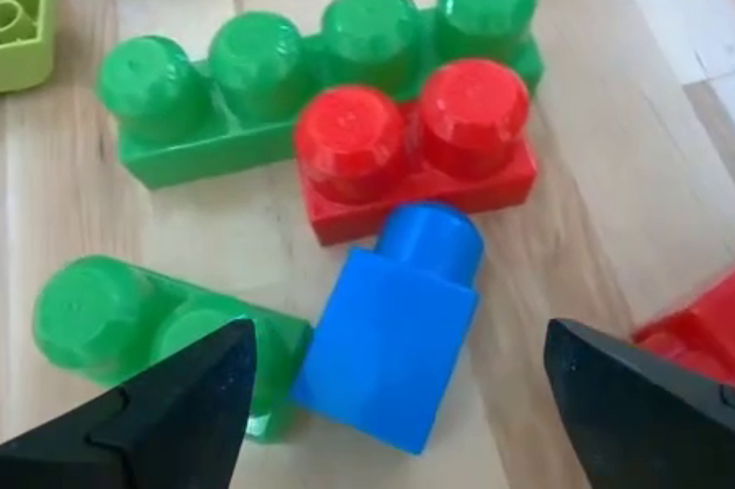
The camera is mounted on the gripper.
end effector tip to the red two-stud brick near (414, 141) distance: 5.8 cm.
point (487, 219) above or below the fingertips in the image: Above.
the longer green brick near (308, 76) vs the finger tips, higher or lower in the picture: Higher.
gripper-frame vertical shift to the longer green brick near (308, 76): 5.1 cm up.
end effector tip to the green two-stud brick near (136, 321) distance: 6.3 cm.
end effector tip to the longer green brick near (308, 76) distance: 8.1 cm.
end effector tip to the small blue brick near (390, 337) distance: 0.9 cm.
